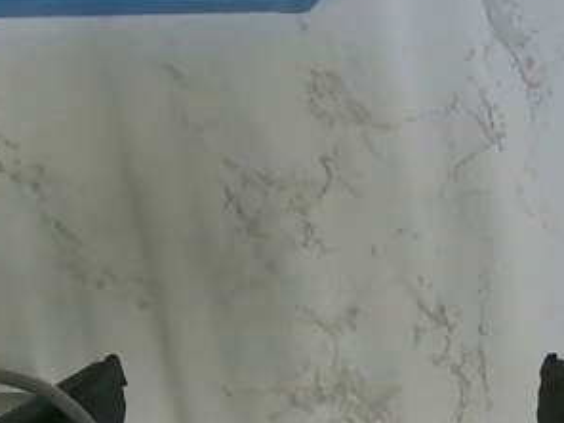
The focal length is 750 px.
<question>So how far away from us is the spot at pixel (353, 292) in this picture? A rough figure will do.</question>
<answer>Roughly 10 in</answer>
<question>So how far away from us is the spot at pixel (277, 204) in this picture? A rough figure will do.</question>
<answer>Roughly 10 in</answer>
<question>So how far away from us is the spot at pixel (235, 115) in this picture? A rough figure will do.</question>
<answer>Roughly 10 in</answer>
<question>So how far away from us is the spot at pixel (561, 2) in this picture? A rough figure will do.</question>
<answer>Roughly 12 in</answer>
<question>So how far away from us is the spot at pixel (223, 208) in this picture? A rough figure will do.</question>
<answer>Roughly 10 in</answer>
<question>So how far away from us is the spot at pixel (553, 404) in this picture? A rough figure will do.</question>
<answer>Roughly 5 in</answer>
